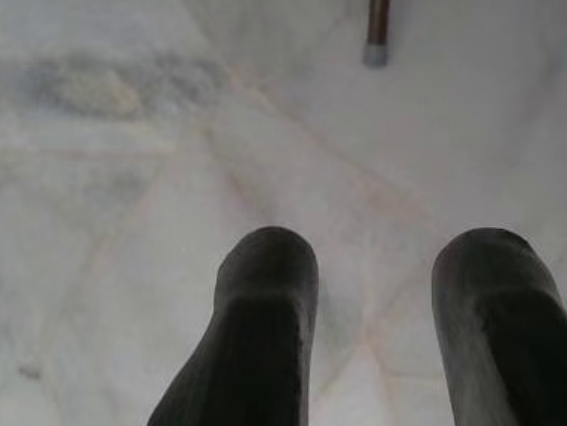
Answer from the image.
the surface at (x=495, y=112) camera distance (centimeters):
65
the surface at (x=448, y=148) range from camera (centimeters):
66
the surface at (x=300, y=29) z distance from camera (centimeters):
70
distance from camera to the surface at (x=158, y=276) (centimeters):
73
